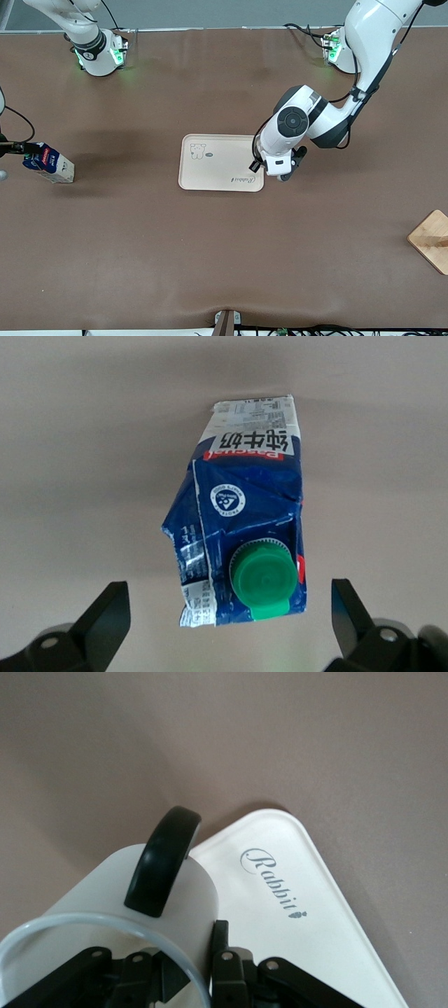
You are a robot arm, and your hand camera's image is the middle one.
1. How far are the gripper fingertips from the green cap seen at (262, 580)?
1.7 cm
